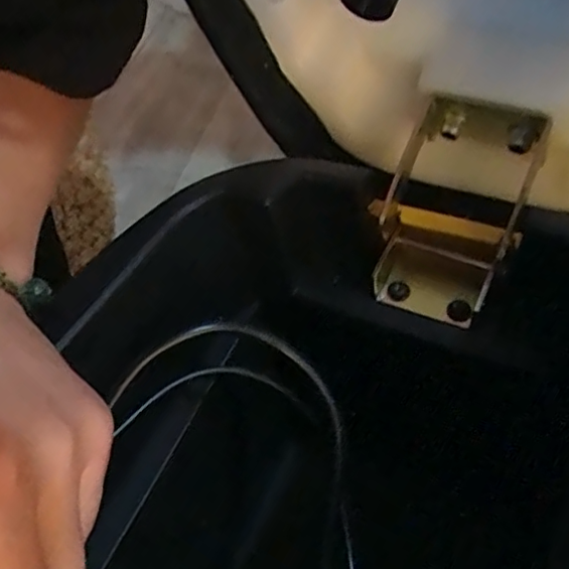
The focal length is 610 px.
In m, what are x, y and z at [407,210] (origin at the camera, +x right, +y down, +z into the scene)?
(0.059, -0.035, 0.293)

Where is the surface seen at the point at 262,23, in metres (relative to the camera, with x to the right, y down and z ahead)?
(-0.010, -0.122, 0.285)

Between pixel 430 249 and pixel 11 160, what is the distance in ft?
0.618

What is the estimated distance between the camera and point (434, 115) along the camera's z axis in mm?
293

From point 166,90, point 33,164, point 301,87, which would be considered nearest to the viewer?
point 33,164

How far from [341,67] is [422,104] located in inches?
1.67

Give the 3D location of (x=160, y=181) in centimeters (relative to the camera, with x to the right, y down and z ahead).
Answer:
(-21.0, -17.4, 103.4)

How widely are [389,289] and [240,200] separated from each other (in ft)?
0.282

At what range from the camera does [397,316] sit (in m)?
0.292

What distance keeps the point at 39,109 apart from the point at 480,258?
205 mm

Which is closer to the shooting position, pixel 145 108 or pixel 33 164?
pixel 33 164

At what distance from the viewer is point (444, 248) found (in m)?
0.292

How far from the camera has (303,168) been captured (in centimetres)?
28.0

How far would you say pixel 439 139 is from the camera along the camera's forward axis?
0.304m

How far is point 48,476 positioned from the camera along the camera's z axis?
0.153 metres

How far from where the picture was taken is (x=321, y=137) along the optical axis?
1.067 feet

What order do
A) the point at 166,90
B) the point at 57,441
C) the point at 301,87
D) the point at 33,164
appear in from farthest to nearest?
the point at 166,90 > the point at 301,87 > the point at 33,164 > the point at 57,441

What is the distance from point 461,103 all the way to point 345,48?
0.195ft

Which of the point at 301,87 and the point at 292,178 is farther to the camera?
the point at 301,87

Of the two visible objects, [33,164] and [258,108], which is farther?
[258,108]

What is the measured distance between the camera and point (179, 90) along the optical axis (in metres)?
1.041

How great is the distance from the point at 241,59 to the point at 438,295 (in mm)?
150

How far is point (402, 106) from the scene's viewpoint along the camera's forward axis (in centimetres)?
29.7
